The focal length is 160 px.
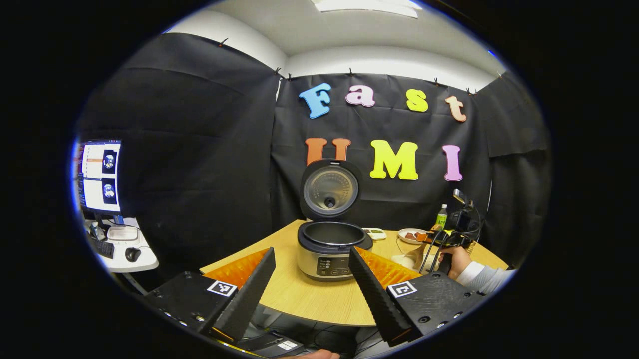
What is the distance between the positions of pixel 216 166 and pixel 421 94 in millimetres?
1567

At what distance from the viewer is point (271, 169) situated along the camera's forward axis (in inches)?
44.01

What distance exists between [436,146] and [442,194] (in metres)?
0.394

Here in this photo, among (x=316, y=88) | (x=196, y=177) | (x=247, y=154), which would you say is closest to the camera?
(x=196, y=177)

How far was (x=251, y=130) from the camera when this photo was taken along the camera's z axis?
94.3 centimetres

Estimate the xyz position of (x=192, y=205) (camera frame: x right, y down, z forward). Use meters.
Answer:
(-0.671, 0.143, 0.633)

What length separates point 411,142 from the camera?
3.127 feet

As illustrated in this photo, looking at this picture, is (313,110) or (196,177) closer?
(196,177)

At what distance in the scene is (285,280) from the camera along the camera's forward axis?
363mm

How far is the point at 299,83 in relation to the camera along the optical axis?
110.3cm

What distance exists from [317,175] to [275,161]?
2.190 feet

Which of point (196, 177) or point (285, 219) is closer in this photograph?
point (196, 177)

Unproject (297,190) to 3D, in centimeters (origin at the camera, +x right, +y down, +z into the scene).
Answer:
(-15.4, 7.0, 109.7)

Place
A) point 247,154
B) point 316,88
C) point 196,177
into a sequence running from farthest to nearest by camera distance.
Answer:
point 316,88 > point 247,154 > point 196,177

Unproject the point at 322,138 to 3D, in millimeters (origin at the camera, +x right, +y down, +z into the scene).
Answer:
(17, -346, 1085)

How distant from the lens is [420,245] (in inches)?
23.79

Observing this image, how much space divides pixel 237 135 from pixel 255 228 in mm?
725

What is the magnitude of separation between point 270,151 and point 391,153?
0.862 metres

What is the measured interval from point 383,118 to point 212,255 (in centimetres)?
153.3

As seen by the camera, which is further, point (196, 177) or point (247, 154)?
point (247, 154)

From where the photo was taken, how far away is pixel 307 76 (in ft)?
3.564

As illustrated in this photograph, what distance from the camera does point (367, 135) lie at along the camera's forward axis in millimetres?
1029

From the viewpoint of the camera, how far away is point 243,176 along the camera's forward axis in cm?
92.5
